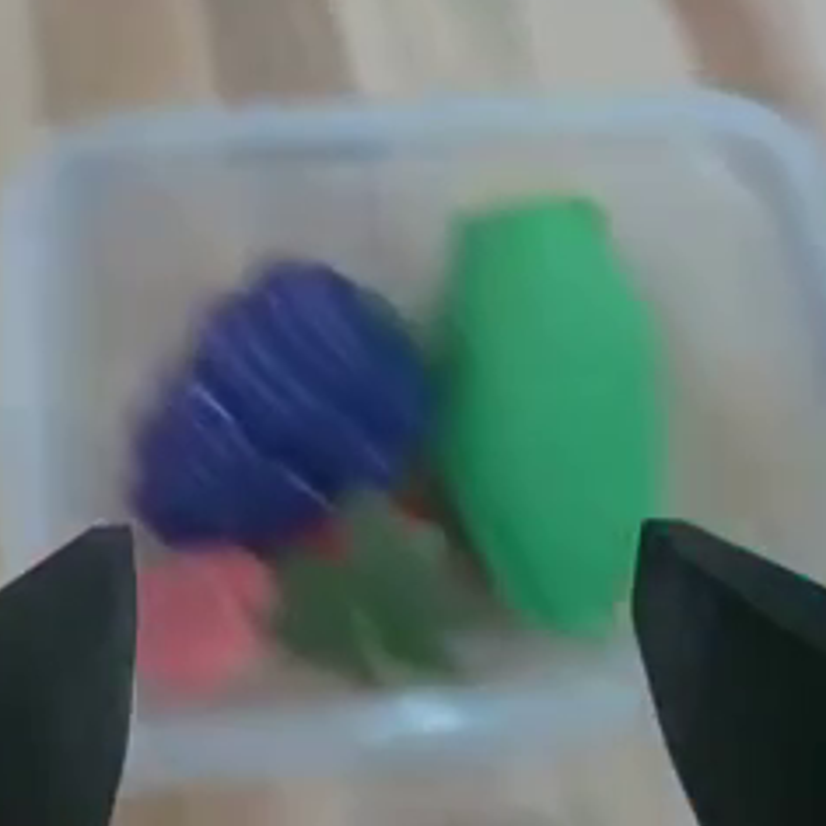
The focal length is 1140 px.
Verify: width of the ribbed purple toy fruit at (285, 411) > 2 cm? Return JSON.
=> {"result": true}
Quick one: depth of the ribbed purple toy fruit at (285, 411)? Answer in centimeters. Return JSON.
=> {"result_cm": 21.1}
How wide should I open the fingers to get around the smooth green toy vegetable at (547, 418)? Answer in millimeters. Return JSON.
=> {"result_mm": 45}
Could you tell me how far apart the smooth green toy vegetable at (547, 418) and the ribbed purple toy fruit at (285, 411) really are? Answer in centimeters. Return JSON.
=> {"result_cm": 5.2}
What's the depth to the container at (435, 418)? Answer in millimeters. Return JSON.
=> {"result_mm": 226}
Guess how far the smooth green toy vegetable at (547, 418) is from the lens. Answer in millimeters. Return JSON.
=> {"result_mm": 221}
